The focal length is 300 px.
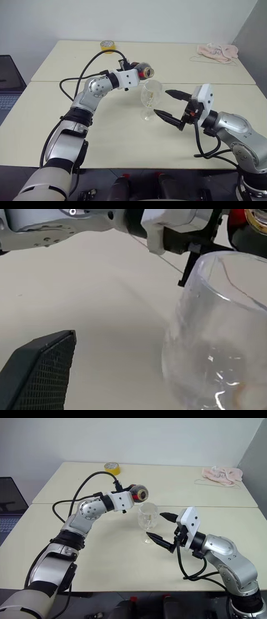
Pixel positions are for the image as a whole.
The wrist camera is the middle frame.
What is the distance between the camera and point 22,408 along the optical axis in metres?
0.065

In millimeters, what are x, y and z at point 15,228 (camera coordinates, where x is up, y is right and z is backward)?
(66, -96, -250)

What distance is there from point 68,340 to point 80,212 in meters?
0.173

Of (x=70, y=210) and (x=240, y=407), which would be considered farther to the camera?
(x=70, y=210)

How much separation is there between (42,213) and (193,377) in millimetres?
177

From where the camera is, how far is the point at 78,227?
262mm

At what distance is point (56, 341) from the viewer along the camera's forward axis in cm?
8.8

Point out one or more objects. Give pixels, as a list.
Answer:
- wine glass (234, 350)

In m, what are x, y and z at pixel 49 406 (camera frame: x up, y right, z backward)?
(-0.025, -0.022, -0.079)

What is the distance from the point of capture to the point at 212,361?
15.0cm

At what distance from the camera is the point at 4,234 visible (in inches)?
9.95

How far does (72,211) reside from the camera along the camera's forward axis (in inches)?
9.60

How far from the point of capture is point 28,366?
0.072 metres

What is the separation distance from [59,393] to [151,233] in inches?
6.64

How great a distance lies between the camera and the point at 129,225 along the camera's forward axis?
0.250 metres

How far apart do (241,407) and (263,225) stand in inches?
4.35
